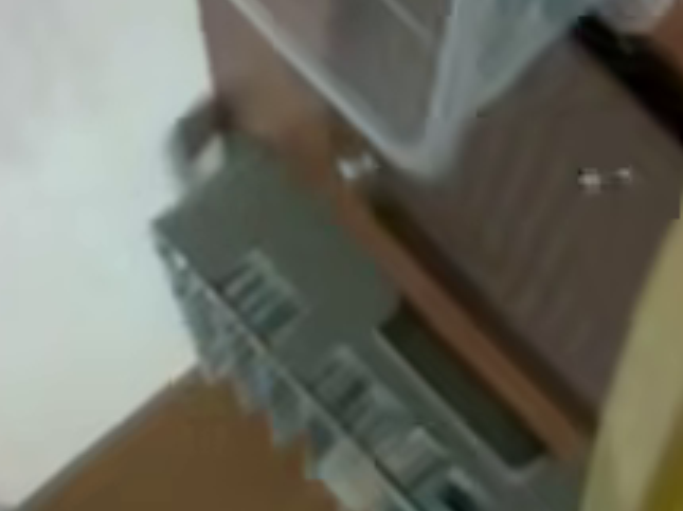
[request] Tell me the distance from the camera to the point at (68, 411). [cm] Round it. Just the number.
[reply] 113
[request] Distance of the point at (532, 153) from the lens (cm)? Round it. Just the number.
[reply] 46
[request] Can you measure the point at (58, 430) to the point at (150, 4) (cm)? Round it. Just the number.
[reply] 61
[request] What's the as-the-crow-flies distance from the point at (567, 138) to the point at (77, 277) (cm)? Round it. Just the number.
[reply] 58
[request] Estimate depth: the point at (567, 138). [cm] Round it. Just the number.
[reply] 42
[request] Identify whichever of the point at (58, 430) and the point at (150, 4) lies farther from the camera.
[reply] point at (58, 430)
